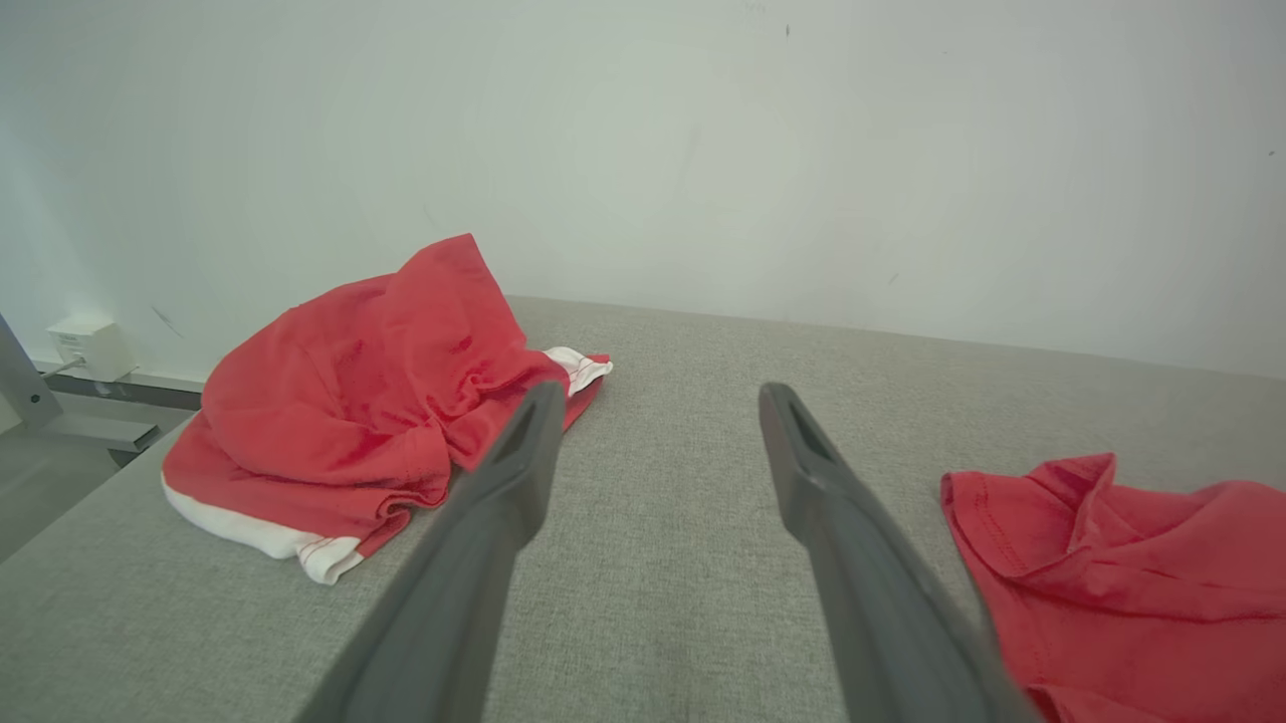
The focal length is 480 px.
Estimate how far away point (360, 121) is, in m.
0.55
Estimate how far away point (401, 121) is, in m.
0.55
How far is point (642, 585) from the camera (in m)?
0.20
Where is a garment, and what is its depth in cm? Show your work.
Position in the image: (364, 398)
Opposite edges: (195, 523), (510, 313)
Span in pixels = √((510 − 195)² + (523 − 313)²) = 379 px
Physical span ≈ 20.8 cm
Depth = focal length × physical span ÷ span in pixels = 480 × 20.8 ÷ 379 = 26.3 cm
